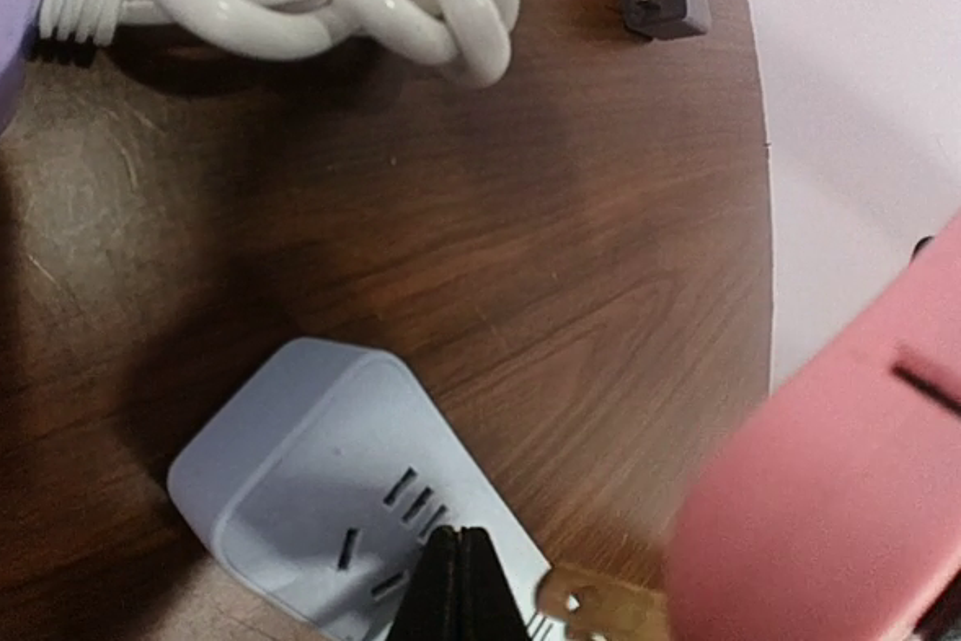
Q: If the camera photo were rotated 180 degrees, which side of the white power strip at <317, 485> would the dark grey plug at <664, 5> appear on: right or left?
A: left
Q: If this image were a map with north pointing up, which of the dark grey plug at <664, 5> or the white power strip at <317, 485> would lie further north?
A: the dark grey plug
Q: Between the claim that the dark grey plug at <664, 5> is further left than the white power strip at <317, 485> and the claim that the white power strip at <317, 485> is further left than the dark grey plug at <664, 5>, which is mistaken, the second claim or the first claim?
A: the first claim
